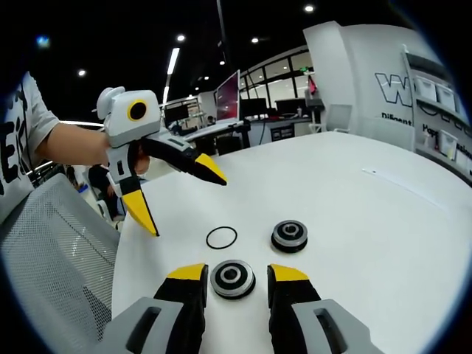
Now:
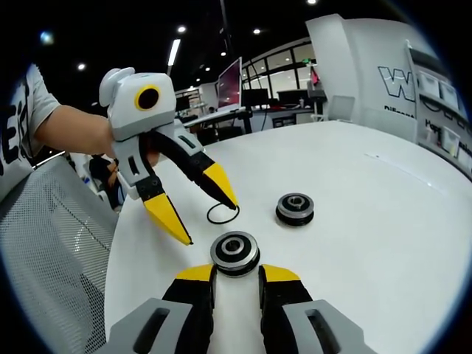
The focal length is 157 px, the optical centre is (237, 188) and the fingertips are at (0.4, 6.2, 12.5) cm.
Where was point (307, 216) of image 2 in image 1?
[301, 244]
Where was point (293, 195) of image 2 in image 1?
[288, 222]
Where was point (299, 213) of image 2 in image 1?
[294, 242]
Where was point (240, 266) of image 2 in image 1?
[237, 293]
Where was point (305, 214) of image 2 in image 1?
[299, 242]
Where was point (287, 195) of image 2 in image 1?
[282, 222]
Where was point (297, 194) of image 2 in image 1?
[292, 221]
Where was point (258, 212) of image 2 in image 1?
[254, 238]
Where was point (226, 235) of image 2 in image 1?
[224, 263]
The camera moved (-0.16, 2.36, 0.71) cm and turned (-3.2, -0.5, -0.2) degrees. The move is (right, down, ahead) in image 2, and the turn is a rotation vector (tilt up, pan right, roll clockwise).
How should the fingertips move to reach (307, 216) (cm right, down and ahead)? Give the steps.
Match in image 1: (301, 244)
Lens distortion: too large to triangulate
Estimated depth: about 15.1 cm
Right of the camera: about 7.3 cm
Down from the camera: about 2.9 cm
From the fingertips = (right, down, depth) - fingertips = (7.3, 2.9, 15.1) - (0.4, 6.2, 12.5) = (6.9, -3.3, 2.6) cm
Would the fingertips close on that exact spot? no
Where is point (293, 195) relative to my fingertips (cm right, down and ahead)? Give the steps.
Match in image 1: (288, 222)
Lens distortion: too large to triangulate
Estimated depth: about 17.9 cm
Right of the camera: about 6.7 cm
Down from the camera: about 0.8 cm
From the fingertips = (right, down, depth) - fingertips = (6.7, 0.8, 17.9) - (0.4, 6.2, 12.5) = (6.3, -5.4, 5.4) cm
Would the fingertips close on that exact spot? no
